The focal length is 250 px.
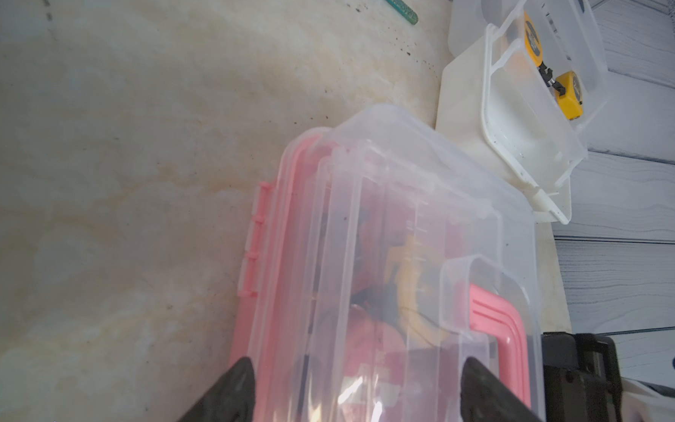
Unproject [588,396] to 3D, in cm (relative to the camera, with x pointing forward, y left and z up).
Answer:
(14.8, -15.8, -10.9)

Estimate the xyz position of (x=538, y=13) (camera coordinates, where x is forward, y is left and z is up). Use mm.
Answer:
(321, -258, 237)

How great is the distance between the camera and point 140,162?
5.99 inches

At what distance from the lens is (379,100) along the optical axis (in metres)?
0.276

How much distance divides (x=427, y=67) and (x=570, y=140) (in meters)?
0.235

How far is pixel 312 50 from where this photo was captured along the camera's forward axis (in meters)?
0.236

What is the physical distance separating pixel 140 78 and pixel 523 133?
1.651ft

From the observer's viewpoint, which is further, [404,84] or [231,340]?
[404,84]

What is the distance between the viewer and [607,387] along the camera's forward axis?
0.494ft

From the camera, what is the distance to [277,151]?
20.1cm

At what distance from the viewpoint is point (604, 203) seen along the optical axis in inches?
19.95

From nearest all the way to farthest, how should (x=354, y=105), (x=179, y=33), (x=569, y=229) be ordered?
(x=179, y=33) < (x=354, y=105) < (x=569, y=229)

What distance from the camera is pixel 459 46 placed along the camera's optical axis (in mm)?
359

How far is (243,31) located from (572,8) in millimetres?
413

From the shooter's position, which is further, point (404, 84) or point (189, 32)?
point (404, 84)

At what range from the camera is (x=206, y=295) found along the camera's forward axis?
15.9 cm

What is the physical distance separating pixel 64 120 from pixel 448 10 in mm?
467

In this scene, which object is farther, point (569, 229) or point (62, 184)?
point (569, 229)

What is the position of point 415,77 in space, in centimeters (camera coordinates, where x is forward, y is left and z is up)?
(32.1, -9.9, 15.7)

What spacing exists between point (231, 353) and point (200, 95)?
6.24 inches

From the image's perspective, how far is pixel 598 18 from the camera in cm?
48.6

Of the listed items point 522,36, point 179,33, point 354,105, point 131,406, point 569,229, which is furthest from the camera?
point 569,229

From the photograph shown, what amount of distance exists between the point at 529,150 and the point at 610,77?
0.815ft
